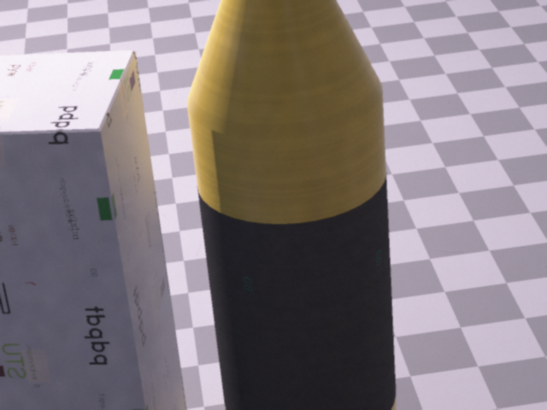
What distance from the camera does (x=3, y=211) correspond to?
472 mm

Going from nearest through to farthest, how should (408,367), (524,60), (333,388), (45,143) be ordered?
(45,143) → (333,388) → (408,367) → (524,60)

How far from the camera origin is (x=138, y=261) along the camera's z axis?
50.6 cm

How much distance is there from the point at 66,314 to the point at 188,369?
0.193m

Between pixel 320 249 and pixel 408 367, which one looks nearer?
pixel 320 249

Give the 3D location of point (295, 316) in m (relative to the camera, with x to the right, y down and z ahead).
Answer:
(0.009, 0.044, 0.522)

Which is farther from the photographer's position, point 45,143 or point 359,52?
point 359,52

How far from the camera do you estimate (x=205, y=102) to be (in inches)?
19.55

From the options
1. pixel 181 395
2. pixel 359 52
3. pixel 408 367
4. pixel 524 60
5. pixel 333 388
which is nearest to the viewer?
pixel 359 52

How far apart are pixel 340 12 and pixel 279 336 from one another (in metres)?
0.130

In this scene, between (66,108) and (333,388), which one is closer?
(66,108)

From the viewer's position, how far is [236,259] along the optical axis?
1.698ft

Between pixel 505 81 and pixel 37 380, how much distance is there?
52.6 centimetres

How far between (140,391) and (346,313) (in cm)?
8.7

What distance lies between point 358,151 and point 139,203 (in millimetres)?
86

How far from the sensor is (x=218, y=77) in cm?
49.1

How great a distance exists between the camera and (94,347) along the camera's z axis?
1.636 ft

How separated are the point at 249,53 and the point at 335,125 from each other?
4.1cm

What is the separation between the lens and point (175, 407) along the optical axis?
1.872 ft

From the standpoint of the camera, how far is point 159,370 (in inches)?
21.22

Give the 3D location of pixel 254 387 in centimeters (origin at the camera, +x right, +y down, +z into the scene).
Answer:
(-0.8, 7.5, 54.7)

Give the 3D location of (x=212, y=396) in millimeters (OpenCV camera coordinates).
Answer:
(-30, 95, 656)

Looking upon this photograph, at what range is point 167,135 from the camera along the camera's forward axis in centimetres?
91.2
